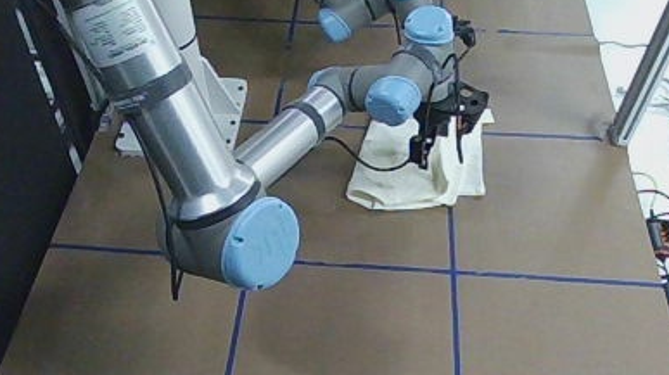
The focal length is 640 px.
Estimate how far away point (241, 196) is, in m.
0.741
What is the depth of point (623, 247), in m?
1.267
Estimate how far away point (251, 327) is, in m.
1.160
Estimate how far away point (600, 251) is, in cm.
126.5
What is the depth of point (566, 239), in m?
1.285
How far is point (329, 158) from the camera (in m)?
1.406
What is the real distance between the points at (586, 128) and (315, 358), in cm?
85.6
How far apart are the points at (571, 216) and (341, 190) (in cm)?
47.8
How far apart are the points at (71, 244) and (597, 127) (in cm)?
117.4
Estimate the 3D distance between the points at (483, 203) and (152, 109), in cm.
83.5
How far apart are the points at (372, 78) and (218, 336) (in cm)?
51.7
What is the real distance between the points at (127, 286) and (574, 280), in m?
0.858
